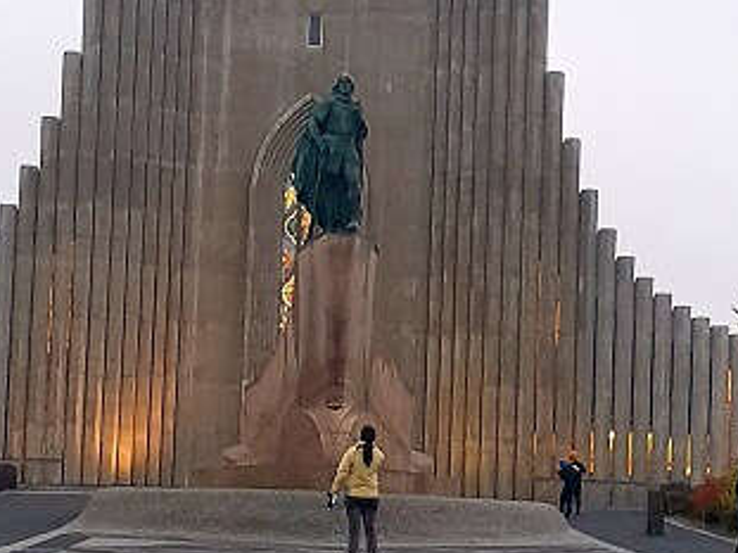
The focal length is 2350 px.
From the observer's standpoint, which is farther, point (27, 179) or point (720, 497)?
point (27, 179)

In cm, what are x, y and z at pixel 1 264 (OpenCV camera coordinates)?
(-845, -27, 5384)

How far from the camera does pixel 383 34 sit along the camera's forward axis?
54.5 metres

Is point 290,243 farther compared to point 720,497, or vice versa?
point 290,243

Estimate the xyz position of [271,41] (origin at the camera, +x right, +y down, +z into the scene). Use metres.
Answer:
(-2.25, -5.44, 54.43)

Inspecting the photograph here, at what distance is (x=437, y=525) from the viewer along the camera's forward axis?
31228 millimetres

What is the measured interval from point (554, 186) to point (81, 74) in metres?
11.2

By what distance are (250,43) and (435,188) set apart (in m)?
5.45

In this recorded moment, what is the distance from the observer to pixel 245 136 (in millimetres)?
54402

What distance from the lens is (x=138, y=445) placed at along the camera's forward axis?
53368mm

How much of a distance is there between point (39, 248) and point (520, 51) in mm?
12001

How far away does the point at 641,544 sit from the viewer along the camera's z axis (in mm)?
34858

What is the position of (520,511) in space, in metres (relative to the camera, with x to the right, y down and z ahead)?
(2.09, 3.24, 32.63)

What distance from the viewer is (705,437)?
55.0 meters

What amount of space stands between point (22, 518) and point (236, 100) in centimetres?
1890

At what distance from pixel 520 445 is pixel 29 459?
36.6 ft

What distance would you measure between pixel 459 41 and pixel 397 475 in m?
19.2

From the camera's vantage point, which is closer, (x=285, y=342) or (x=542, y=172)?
(x=285, y=342)

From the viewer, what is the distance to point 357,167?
3581 centimetres

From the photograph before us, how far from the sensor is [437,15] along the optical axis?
5468 centimetres

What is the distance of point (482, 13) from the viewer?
5471 cm
